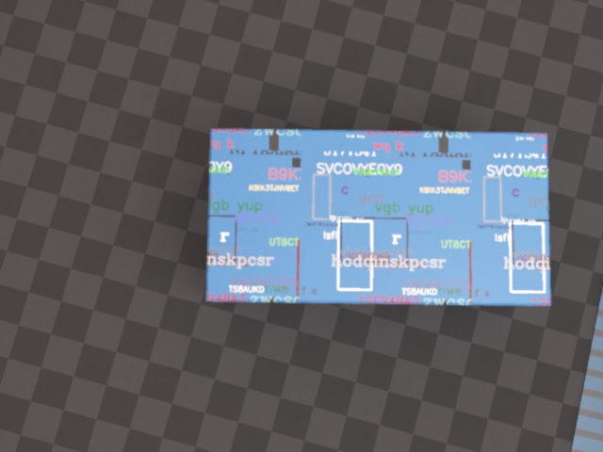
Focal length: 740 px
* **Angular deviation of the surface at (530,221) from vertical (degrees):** 90
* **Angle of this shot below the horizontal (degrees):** 84
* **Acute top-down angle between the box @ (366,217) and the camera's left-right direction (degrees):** 1
